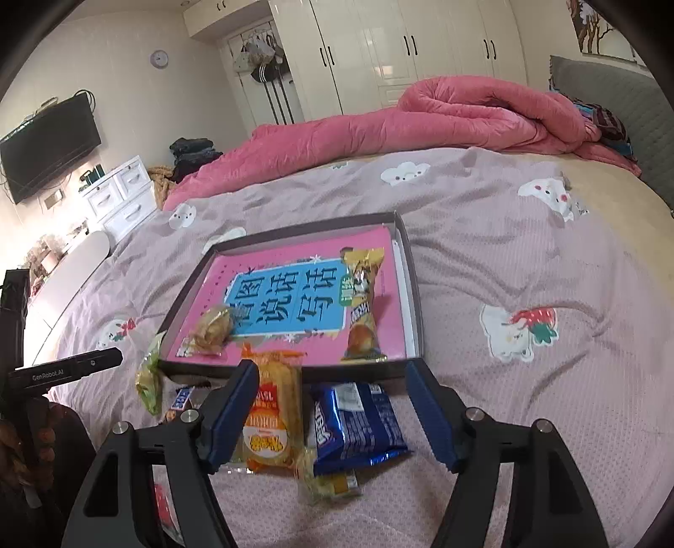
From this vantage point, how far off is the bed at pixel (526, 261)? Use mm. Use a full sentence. Looking through the camera, the bed at pixel (526, 261) is about 240 millimetres away.
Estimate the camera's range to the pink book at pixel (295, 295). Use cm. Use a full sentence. The distance from the camera to the pink book at pixel (295, 295) is 30.4 centimetres.
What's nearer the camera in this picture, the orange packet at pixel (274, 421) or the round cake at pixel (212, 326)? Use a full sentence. Comparing the orange packet at pixel (274, 421) and the round cake at pixel (212, 326), the smaller distance from the camera belongs to the orange packet.
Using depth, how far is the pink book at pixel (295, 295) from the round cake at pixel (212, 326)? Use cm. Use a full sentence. The distance from the pink book at pixel (295, 295) to the round cake at pixel (212, 326) is 10.3 centimetres.
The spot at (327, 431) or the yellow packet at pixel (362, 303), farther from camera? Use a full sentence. As for the spot at (327, 431) and the yellow packet at pixel (362, 303), the farther away is the yellow packet at pixel (362, 303).
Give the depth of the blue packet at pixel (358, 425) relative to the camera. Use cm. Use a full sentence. The distance between the lens and the blue packet at pixel (358, 425) is 15.1 centimetres.
